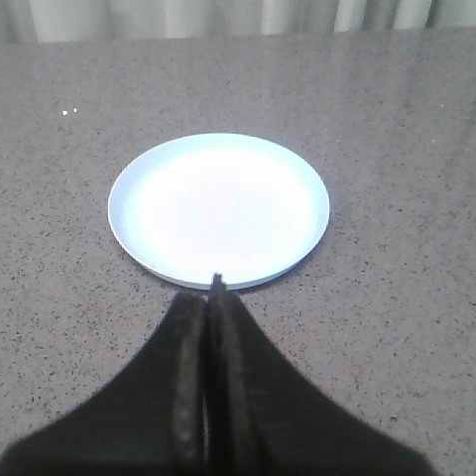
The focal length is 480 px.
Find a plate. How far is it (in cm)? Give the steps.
Location: (231, 205)
Endpoints: (108, 211), (328, 211)
Apparent size = 328 - 108 = 220 px
Actual size ~ 18.1 cm
Distance = focal length * actual size / apparent size = 480 * 18.1 / 220 = 39.5 cm
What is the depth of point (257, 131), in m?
0.511
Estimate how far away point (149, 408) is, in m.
0.068
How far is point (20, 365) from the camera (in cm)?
32.3
